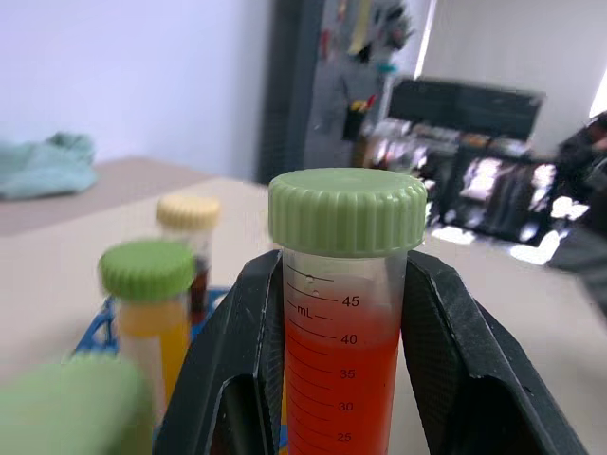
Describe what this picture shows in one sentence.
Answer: A black two-fingered gripper holds a green-capped plastic tube of red liquid above a table, with more capped tubes and a blurry room behind it.
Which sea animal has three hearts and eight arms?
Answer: The octopus has three hearts and eight arms.
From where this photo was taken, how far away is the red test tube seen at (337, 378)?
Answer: 8.2 cm
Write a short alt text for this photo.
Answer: Robot gripper holding a capped tube of red liquid over a tabletop.
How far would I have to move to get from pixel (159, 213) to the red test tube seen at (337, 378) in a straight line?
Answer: 15.4 cm
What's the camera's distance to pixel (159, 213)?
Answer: 20.3 cm
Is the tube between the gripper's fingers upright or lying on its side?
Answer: Upright
